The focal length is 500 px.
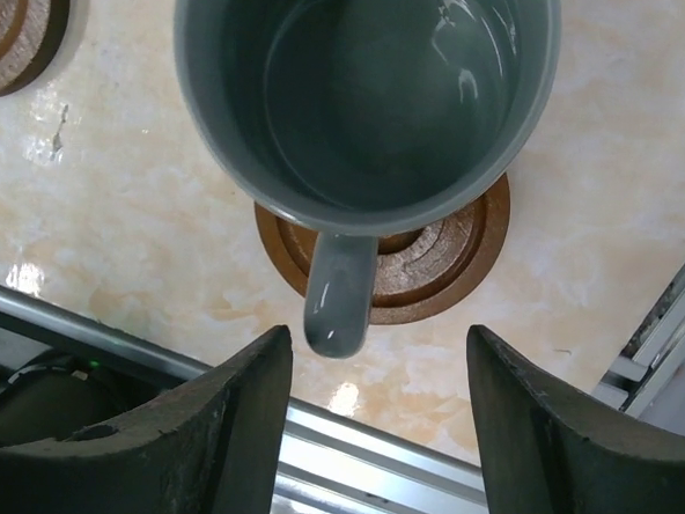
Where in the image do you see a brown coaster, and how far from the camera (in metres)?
[446, 257], 0.221 metres

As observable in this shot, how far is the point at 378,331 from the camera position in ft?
0.81

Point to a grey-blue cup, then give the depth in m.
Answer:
[365, 95], 0.197 m

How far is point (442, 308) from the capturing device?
0.23 metres

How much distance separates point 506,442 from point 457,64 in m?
0.14

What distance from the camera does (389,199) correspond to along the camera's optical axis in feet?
0.65

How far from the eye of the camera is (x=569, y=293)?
226 millimetres

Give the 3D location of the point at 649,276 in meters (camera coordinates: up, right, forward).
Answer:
(-0.009, 0.142, 0.217)

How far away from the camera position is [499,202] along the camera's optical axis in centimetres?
20.6

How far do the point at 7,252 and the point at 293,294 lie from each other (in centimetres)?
14.3

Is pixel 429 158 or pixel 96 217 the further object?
pixel 96 217

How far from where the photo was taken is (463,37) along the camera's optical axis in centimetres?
18.4

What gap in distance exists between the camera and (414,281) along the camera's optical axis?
0.23 metres

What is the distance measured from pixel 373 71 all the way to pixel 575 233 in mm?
113

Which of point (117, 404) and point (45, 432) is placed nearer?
point (45, 432)

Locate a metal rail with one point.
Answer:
[388, 449]

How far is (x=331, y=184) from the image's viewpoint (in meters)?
0.19

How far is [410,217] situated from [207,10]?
2.88 inches

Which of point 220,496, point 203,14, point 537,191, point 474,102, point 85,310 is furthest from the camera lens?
point 85,310

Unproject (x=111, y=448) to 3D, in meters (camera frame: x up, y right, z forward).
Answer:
(-0.023, -0.028, 0.063)
